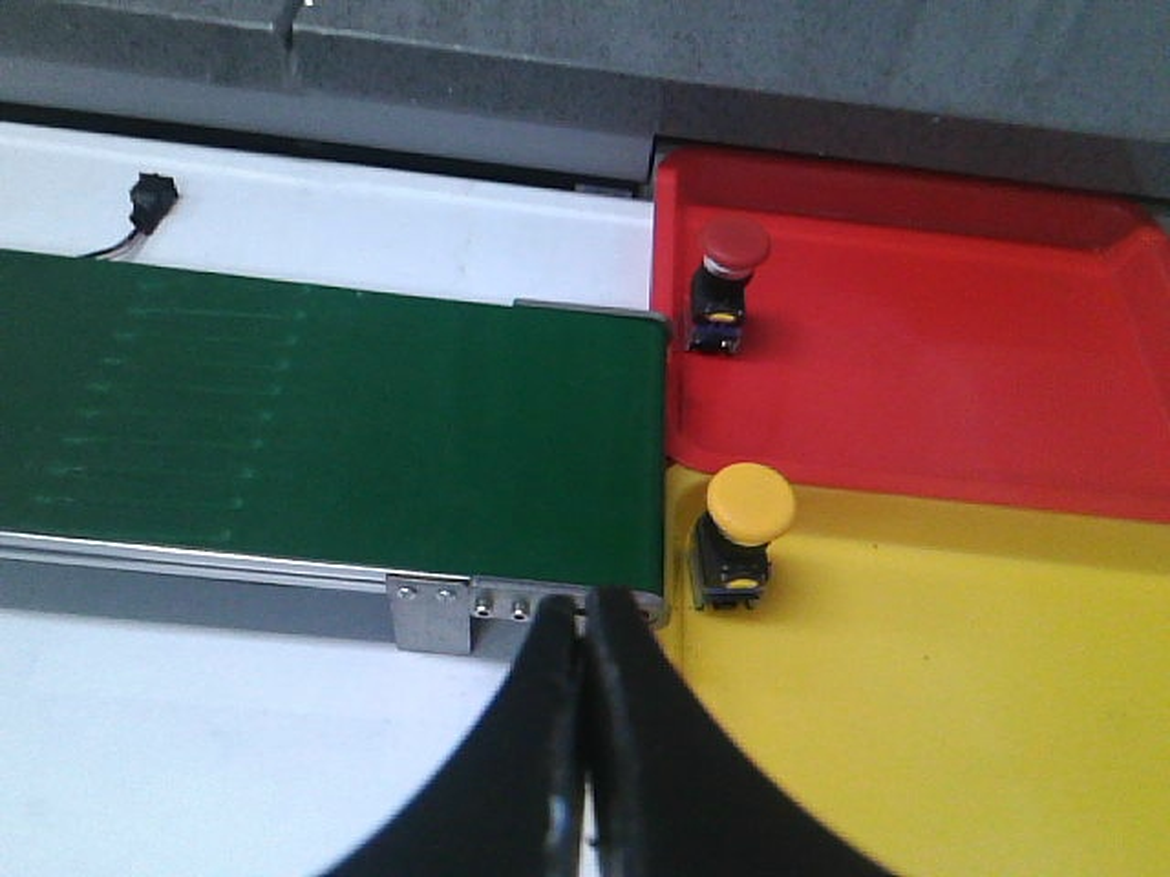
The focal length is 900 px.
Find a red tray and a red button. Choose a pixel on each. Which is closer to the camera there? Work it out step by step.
Red tray: at (951, 366), depth ≈ 53.2 cm
Red button: at (735, 247), depth ≈ 46.9 cm
Depths: 46.9 < 53.2
Closer: red button
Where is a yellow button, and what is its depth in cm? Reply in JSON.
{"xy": [748, 503], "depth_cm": 37.6}
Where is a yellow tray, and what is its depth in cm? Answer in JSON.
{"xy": [969, 713], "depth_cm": 40.6}
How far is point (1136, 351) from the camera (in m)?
0.551
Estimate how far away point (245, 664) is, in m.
0.397
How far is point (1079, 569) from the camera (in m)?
0.454
